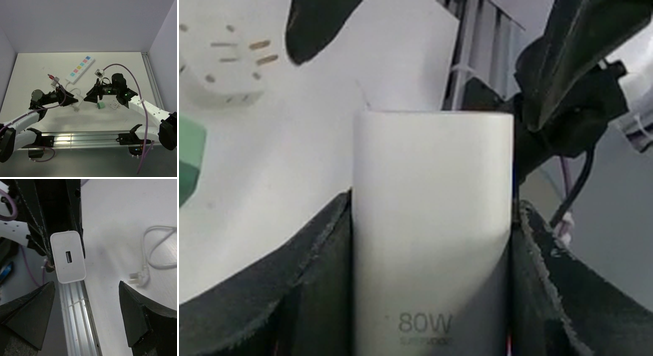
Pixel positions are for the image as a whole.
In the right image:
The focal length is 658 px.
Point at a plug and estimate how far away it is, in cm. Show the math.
Location: (429, 247)
Endpoints: (354, 255), (506, 258)
Apparent size = sqrt((506 - 354)^2 + (258 - 255)^2) = 152 px
True size: about 2.9 cm
Distance from the camera = focal length * true size / apparent size = 658 * 2.9 / 152 = 12.6 cm
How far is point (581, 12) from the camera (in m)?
0.171
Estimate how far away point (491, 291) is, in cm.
12.3
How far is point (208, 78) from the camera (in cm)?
40.5
